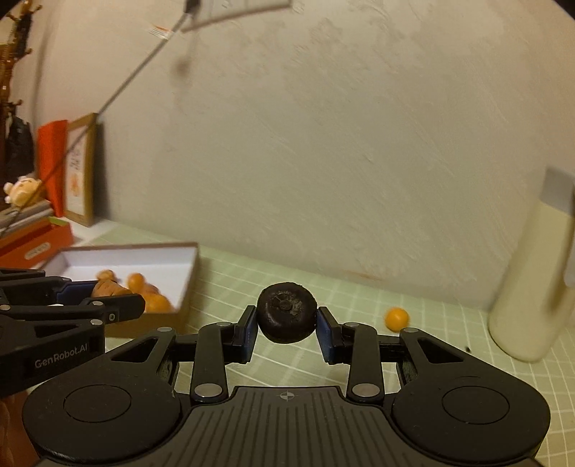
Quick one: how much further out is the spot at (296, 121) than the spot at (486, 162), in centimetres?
~10.5 centimeters
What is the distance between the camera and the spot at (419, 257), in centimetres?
~41.5 centimeters
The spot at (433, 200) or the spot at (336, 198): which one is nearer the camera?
the spot at (433, 200)
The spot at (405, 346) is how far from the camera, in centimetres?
~8.0 centimeters
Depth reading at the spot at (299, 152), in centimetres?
~43.7 centimeters
